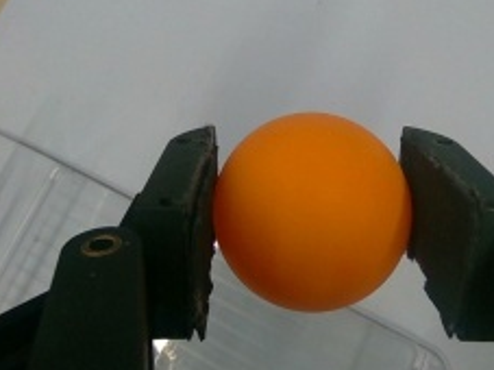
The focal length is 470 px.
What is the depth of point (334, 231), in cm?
7.1
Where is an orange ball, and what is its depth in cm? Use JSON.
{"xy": [310, 194], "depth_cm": 7.2}
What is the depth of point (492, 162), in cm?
25.4
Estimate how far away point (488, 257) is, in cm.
6.3
